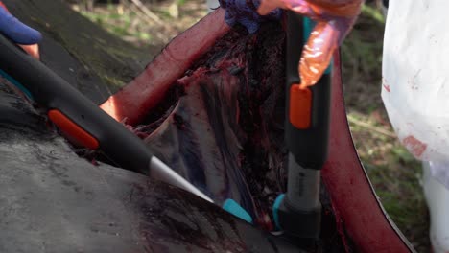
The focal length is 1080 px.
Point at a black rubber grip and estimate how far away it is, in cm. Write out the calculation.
Pixel: (319, 113)
Opposite edges: (291, 11), (316, 169)
Span in the image = sqrt((316 - 291)^2 + (169 - 11)^2) = 160 px
Actual span ≈ 15.5 cm
Depth = focal length * actual span / span in the image = 1080 * 15.5 / 160 = 104.6 cm
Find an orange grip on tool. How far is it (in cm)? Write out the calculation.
Pixel: (73, 129)
Opposite edges: (49, 111), (97, 148)
Span in the image = sqrt((97 - 49)^2 + (148 - 111)^2) = 61 px
Actual span ≈ 6.6 cm
Depth = focal length * actual span / span in the image = 1080 * 6.6 / 61 = 116.9 cm
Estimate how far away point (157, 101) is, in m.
1.374
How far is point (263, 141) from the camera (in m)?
1.275
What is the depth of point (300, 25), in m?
1.029
